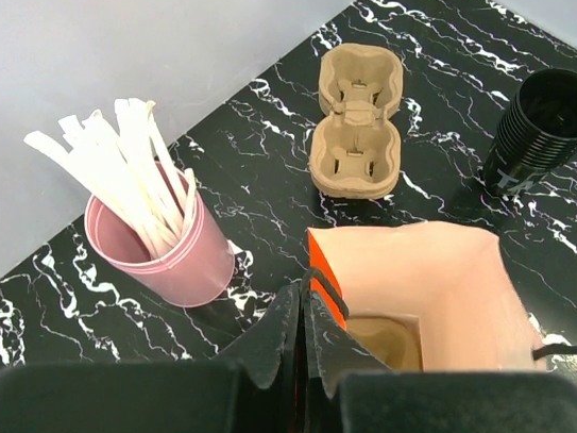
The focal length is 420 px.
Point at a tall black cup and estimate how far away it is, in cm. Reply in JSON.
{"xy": [557, 107], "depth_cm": 45.7}
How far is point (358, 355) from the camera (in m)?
0.085
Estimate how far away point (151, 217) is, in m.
0.401
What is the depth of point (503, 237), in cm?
51.5
